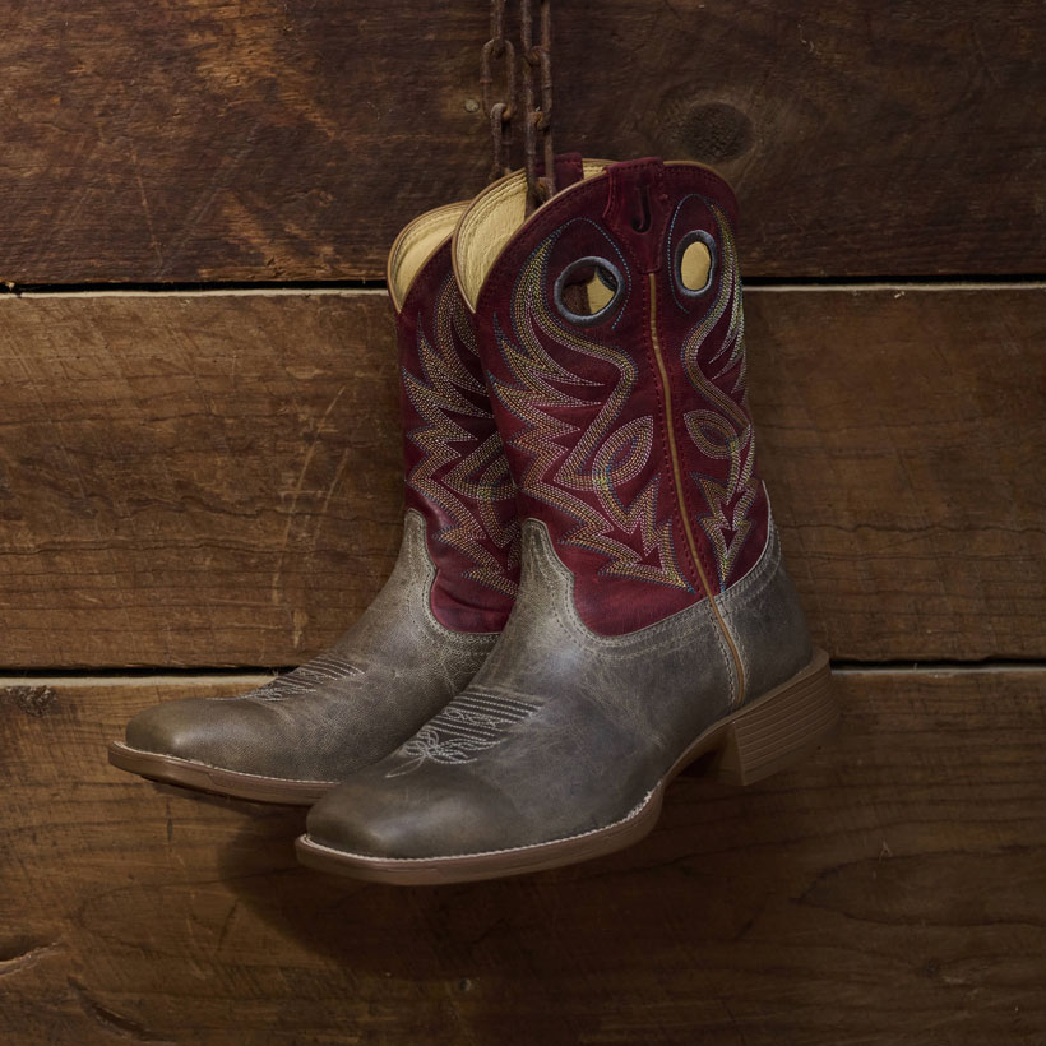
Where along the depth axis is the red leather boot shaft at (629, 389), counting from the camera?
Answer: About 86.3 centimetres
What distance separates the boot sole at (731, 762) from the camera?
Answer: About 89.2 centimetres
How far away from the viewer does the pair of cowboy boot sit?
Answer: About 86.7 centimetres
hey which is further back, the point at (538, 403) or the point at (81, 843)
Answer: The point at (81, 843)
Say the depth of the point at (46, 54).
Answer: About 99.1 centimetres
